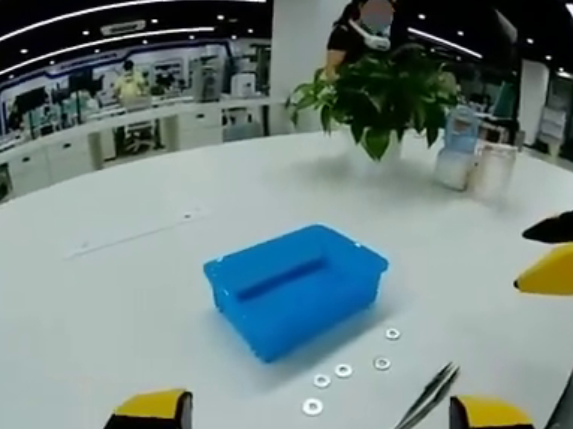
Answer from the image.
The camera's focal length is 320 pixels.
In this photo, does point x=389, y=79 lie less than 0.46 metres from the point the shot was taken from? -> no
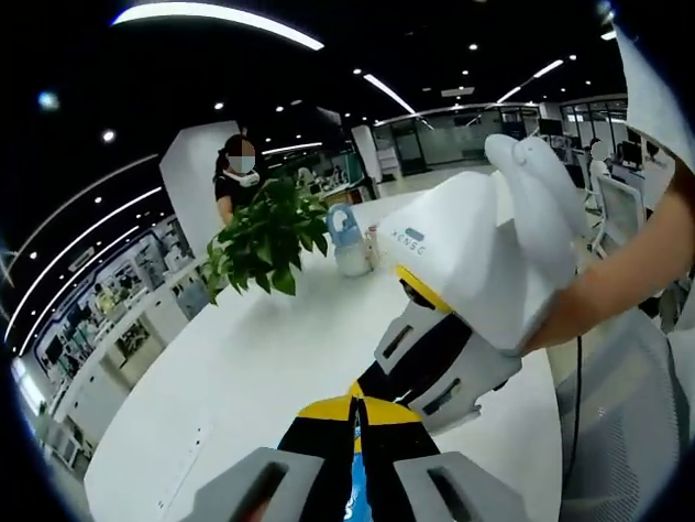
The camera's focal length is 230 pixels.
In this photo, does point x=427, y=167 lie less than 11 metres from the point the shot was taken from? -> yes
